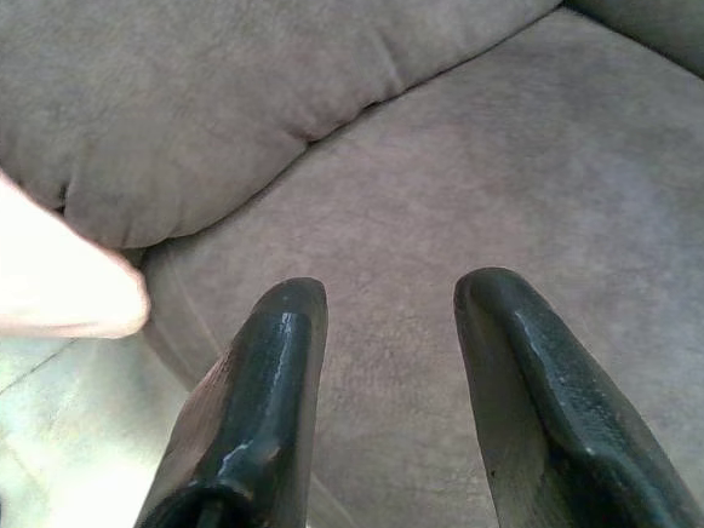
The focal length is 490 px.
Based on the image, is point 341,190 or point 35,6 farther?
point 341,190

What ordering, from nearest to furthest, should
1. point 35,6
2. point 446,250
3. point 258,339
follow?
point 258,339
point 35,6
point 446,250

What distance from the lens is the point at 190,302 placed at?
1.039 ft

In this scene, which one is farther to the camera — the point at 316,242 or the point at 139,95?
the point at 316,242

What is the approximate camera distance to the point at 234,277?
31.0cm

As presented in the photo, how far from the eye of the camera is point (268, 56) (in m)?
0.277

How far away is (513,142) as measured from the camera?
35.6 cm

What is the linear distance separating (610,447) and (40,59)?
0.891 ft

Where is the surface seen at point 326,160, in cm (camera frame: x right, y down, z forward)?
(-1.8, -7.3, 33.6)

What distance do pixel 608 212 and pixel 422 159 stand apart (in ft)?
0.436

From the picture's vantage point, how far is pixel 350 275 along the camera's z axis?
30.4cm

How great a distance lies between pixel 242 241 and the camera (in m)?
0.314

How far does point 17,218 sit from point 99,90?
0.289ft

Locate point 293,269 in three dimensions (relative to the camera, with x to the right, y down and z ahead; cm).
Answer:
(-3.7, 0.3, 30.7)

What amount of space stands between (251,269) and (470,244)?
0.461 ft

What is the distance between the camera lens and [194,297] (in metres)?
0.315

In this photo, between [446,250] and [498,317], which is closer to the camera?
[498,317]

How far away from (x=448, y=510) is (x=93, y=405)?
1.863 ft

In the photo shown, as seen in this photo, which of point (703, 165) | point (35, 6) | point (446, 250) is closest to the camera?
point (35, 6)

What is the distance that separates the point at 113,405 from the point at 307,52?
57.8cm

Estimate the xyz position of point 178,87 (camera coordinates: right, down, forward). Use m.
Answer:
(-0.091, -0.093, 0.252)

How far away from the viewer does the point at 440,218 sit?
319mm

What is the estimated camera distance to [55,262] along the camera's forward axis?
11.10 inches
